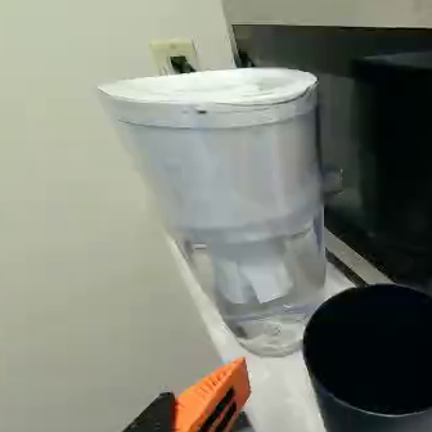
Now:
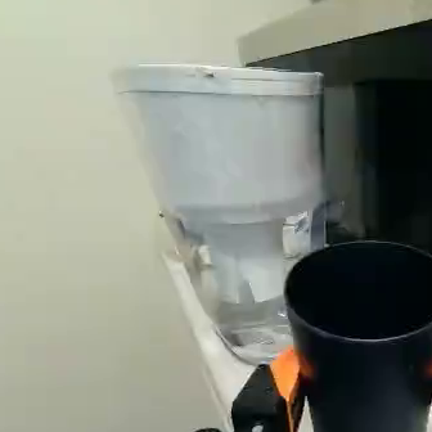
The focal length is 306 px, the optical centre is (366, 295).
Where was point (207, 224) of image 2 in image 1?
[210, 242]
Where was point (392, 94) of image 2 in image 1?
[392, 97]
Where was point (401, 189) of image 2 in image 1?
[400, 194]
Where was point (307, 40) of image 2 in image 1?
[300, 15]
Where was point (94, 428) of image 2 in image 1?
[115, 389]
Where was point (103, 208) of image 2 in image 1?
[97, 184]
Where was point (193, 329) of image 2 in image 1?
[202, 316]
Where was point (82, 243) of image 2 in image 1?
[81, 220]
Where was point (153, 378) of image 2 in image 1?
[165, 343]
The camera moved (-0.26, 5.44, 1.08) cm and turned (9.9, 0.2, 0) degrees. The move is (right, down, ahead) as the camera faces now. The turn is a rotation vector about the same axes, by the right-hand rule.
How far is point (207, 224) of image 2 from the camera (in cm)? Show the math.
In image 1: (210, 242)
Lens distortion: small
Without the rotation = (210, 242) rotated by (-9.9, -0.2, 0) degrees = (211, 295)
Shift in y = 295 - 224 = 71 px
Pixels from centre = 295 - 295 = 0 px
Depth = (focal length × move down - pixels from centre × move ahead) / shift = (306 × 5.44 - 0 × 1.08) / 71 = (1664.64 - 0) / 71 = 1664.64 / 71 = 23.4 cm
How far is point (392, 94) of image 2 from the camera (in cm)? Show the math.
In image 1: (392, 97)
Lens distortion: small
Without the rotation = (392, 97) rotated by (-9.9, -0.2, 0) degrees = (389, 165)
Shift in y = 165 - 94 = 71 px
Pixels from centre = 165 - 295 = -130 px
Depth = (focal length × move down - pixels from centre × move ahead) / shift = (306 × 5.44 - (-130) × 1.08) / 71 = (1664.64 - (-140.4)) / 71 = 1805.04 / 71 = 25.4 cm
